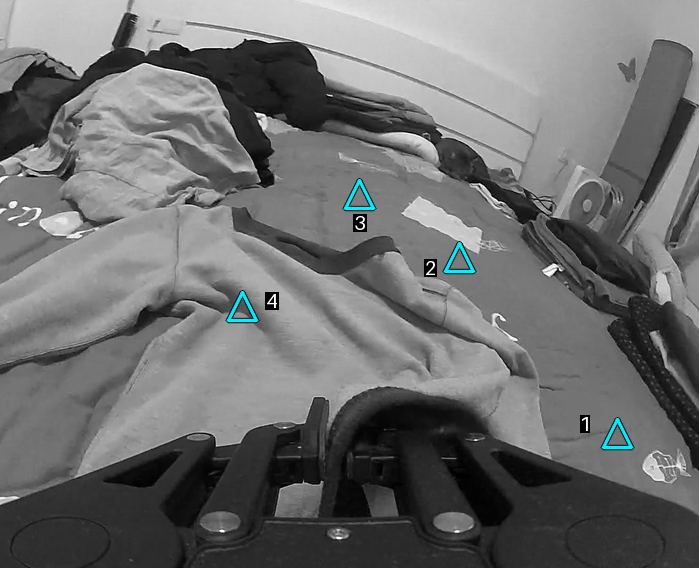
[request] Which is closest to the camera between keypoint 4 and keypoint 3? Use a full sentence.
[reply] Looking at keypoint 4 and keypoint 3, what sits nearer the lens is keypoint 4.
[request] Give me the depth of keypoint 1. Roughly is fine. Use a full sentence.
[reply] The range from the camera to keypoint 1 is 412 mm.
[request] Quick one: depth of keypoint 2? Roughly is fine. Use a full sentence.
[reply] Measured from the camera, keypoint 2 is 724 mm away.
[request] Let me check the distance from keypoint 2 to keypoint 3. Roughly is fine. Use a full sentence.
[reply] The direct distance between keypoint 2 and keypoint 3 works out to 249 mm.
